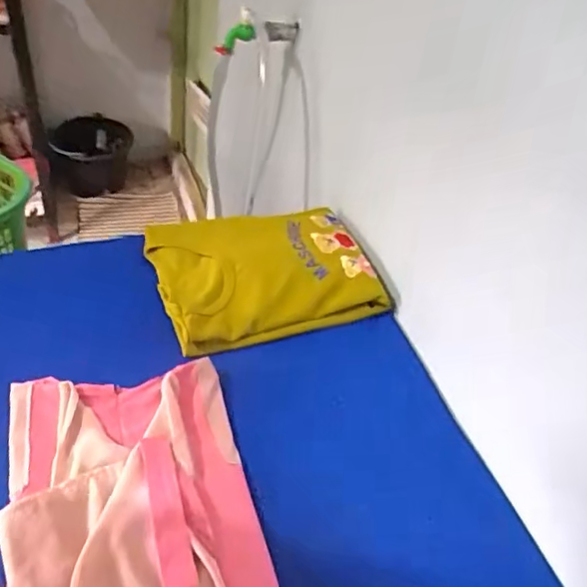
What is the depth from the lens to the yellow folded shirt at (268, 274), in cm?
85.3
